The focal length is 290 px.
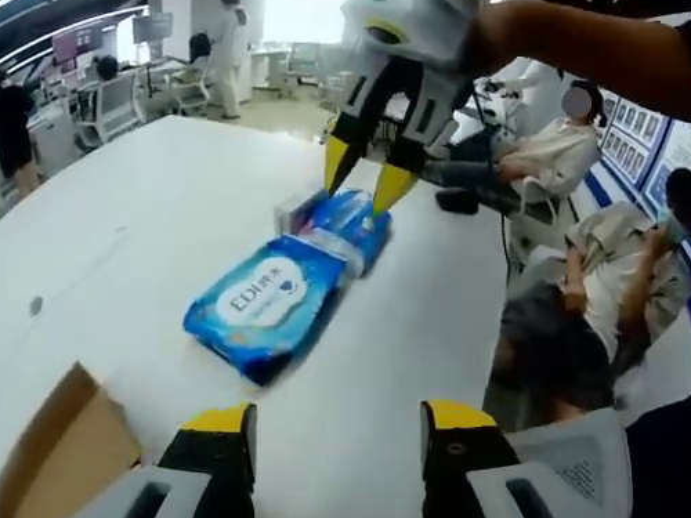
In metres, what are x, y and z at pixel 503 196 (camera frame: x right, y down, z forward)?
(0.869, -0.351, 1.415)

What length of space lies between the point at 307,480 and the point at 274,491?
0.032 meters

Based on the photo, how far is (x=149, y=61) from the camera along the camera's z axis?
7.149ft

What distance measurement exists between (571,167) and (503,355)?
43.61 inches

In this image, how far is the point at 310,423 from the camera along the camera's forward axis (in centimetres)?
24.5

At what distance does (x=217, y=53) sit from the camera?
249.7cm

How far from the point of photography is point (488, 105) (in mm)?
1586

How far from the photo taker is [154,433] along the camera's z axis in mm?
204

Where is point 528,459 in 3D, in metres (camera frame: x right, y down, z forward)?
(0.163, 0.172, 0.172)

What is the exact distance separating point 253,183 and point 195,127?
0.456 meters

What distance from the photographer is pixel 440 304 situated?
1.222 feet

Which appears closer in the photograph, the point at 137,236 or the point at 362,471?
the point at 362,471

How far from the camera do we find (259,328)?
0.273 m

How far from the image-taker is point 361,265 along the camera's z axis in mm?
377

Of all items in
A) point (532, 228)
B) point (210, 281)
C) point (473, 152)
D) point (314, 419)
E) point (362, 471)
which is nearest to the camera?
point (362, 471)

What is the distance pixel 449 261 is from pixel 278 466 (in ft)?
1.206

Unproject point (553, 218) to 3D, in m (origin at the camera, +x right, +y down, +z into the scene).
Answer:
(1.196, -0.247, 1.360)

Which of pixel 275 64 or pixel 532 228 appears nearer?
pixel 532 228

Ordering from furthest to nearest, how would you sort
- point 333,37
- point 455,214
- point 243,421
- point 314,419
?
1. point 333,37
2. point 455,214
3. point 314,419
4. point 243,421

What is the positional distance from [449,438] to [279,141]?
744 millimetres

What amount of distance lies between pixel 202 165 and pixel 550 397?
101.7 centimetres

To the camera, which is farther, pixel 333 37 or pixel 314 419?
pixel 333 37

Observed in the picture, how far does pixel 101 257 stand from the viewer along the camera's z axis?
13.83 inches
